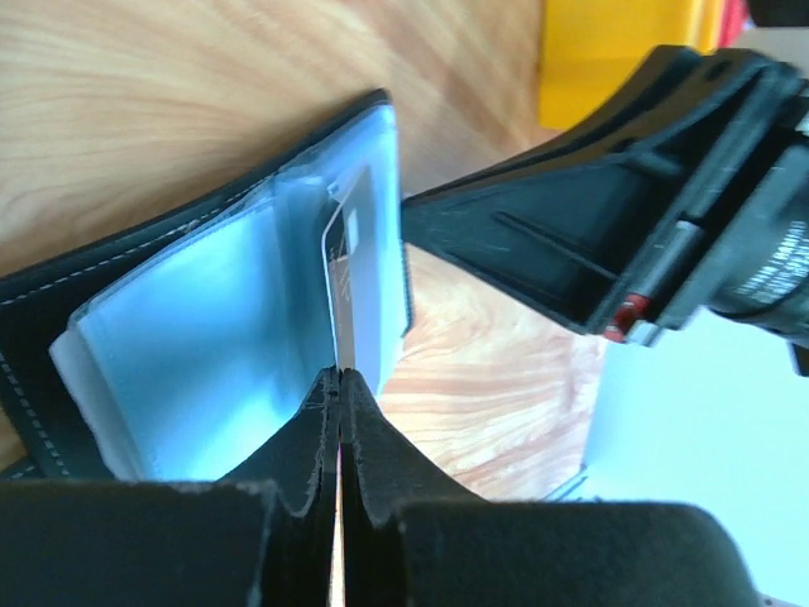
Fingertips to the card holder near (10,316), what's the distance? Use a full sentence.
Answer:
The gap from the gripper tips to the card holder near (10,316) is around 3.1 in.
